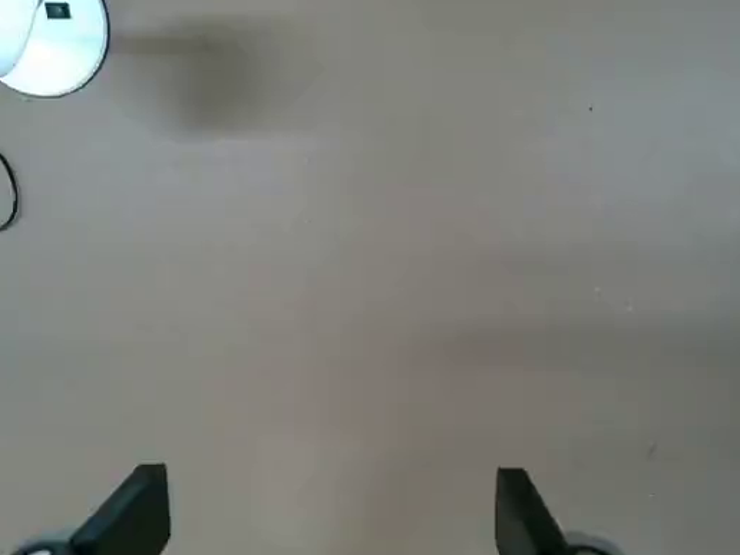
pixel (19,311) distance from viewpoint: 24.5 inches.
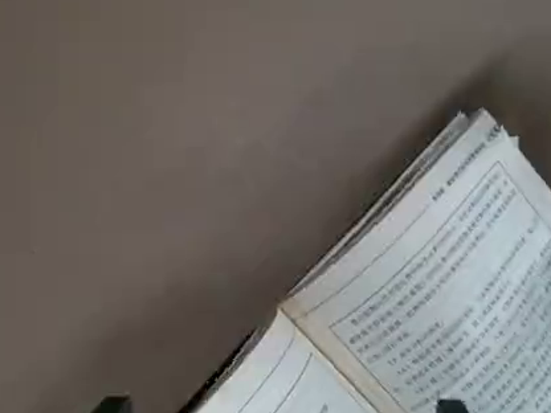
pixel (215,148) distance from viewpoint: 10.3 inches.
